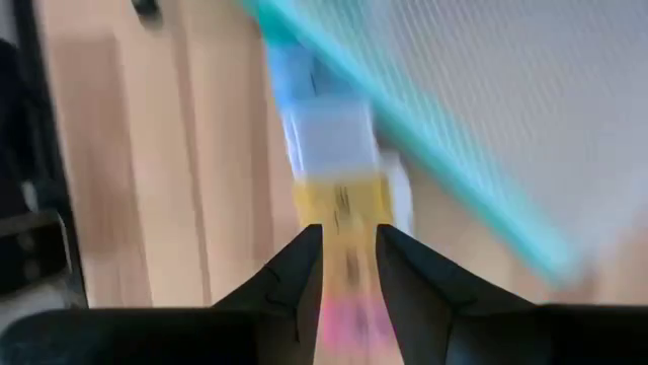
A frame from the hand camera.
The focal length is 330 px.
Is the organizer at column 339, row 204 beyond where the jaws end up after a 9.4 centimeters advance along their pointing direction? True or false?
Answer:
false
